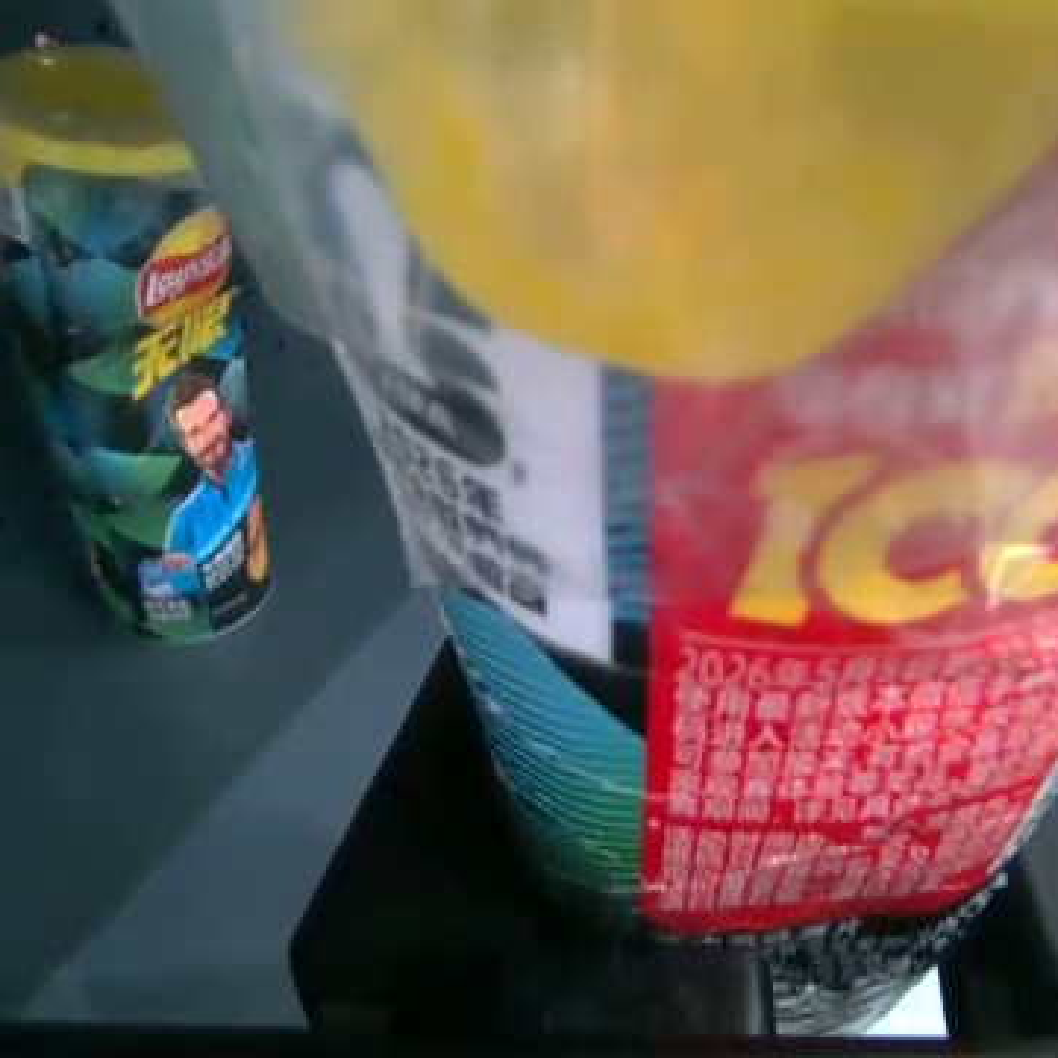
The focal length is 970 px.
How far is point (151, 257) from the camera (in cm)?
28.5
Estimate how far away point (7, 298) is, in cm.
28.5
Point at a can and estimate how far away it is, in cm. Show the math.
Location: (110, 236)
Edge pixels: (25, 369), (240, 307)
Apparent size = √((240 - 25)² + (369 - 307)²) = 224 px
Real size ≈ 6.9 cm
Depth = focal length × real size / apparent size = 970 × 6.9 / 224 = 29.9 cm
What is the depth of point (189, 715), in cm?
35.5
